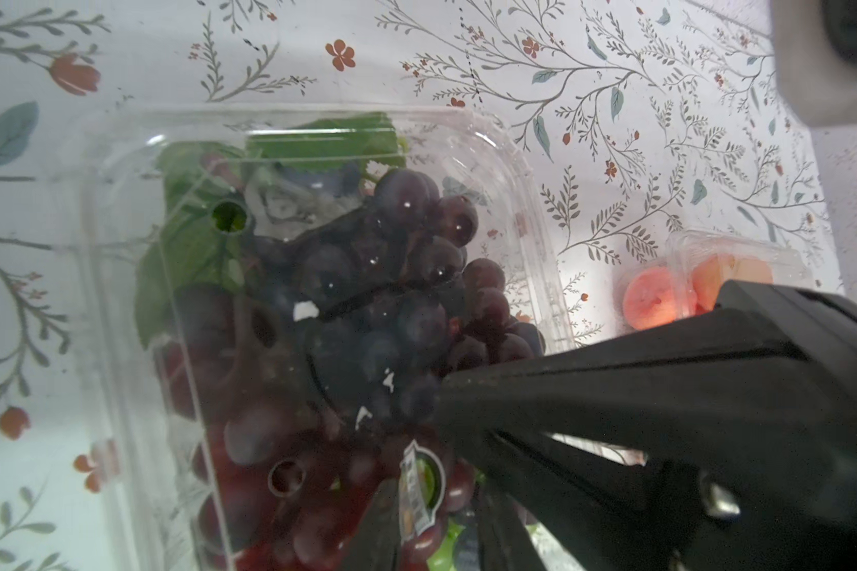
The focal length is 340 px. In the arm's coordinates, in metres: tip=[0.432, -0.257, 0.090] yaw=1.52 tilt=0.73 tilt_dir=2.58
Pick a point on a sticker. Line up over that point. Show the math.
Sticker: pixel (419, 494)
Spot straight below the gripper: (444, 494)
Error right in the image ≈ -0.009 m
Error up in the image ≈ 0.003 m
Image right, in the arm's axes = (cos(yaw), sin(yaw)) = (cos(1.52), sin(1.52)) = (0.051, 0.999)
Image up, in the arm's axes = (-sin(yaw), cos(yaw)) = (-0.999, 0.051)
Move = error right × image right + error up × image up = -0.009 × (0.051, 0.999) + 0.003 × (-0.999, 0.051) = (-0.003, -0.009) m
Target = tip + move = (0.432, -0.257) + (-0.003, -0.009) = (0.429, -0.266) m
Distance to move = √((-0.003)² + (-0.009)²) = 0.009 m
Lined up already (within 0.02 m)? 0.009 < 0.02, so yes
